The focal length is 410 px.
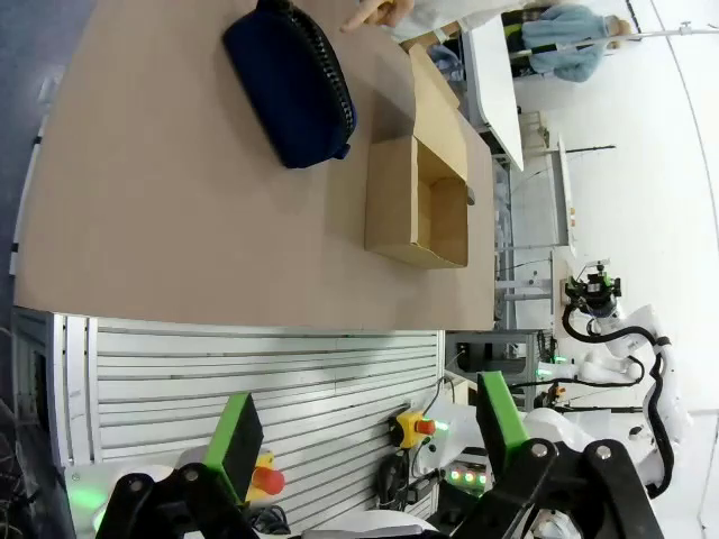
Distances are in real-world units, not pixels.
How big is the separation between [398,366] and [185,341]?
68.1cm

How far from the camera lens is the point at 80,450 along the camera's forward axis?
0.29m

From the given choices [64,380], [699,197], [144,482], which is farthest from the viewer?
[699,197]

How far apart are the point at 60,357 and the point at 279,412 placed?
356 millimetres

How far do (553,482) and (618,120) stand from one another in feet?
13.10

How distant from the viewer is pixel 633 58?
113.55 inches

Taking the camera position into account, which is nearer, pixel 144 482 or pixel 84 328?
pixel 144 482

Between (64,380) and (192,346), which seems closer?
(64,380)

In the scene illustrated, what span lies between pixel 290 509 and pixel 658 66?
4392mm

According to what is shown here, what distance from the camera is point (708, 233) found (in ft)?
8.76

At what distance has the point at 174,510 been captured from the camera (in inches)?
3.39

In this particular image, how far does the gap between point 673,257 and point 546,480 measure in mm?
3861

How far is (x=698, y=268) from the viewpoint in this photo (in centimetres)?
272.6

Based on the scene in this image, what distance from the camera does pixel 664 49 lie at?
271.9 centimetres

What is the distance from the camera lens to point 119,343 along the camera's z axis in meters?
0.35

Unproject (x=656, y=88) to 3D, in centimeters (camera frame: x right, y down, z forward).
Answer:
(277.4, -176.1, 280.9)

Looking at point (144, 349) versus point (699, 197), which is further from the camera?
point (699, 197)

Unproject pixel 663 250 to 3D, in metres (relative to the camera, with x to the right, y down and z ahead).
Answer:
(2.651, -0.215, 2.881)

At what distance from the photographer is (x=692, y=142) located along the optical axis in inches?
106.04

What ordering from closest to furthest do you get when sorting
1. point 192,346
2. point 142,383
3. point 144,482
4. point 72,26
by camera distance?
point 144,482
point 142,383
point 192,346
point 72,26

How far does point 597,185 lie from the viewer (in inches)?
123.23

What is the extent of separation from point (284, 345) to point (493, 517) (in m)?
0.56

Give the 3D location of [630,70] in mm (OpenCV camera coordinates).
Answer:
(2558, -1950, 2909)
